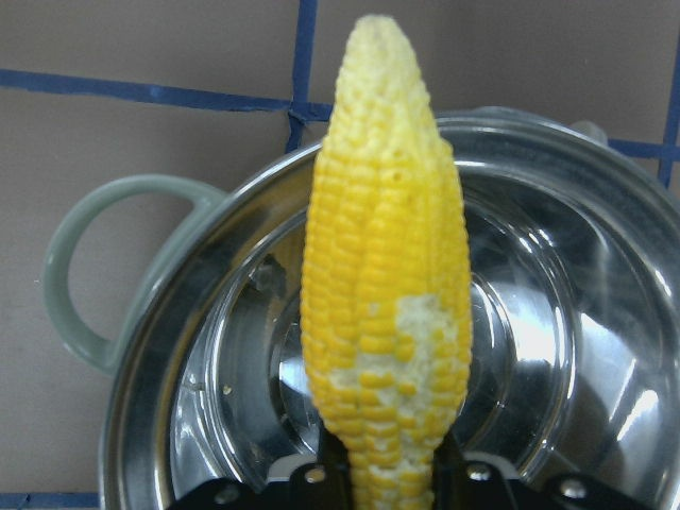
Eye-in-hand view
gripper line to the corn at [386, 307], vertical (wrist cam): 0.048 m up
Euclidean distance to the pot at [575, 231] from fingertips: 0.111 m
